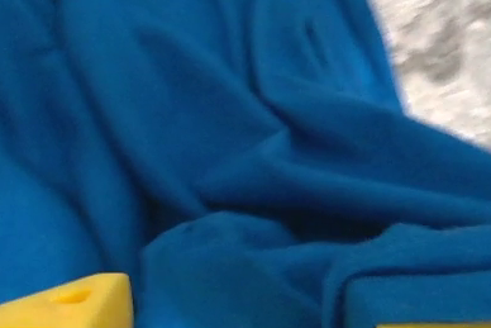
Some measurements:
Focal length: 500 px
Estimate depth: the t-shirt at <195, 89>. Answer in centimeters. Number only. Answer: 26.9
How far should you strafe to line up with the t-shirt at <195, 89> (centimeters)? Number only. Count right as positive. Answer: -2.0
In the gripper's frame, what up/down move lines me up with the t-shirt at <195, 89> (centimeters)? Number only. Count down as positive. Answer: 3.2
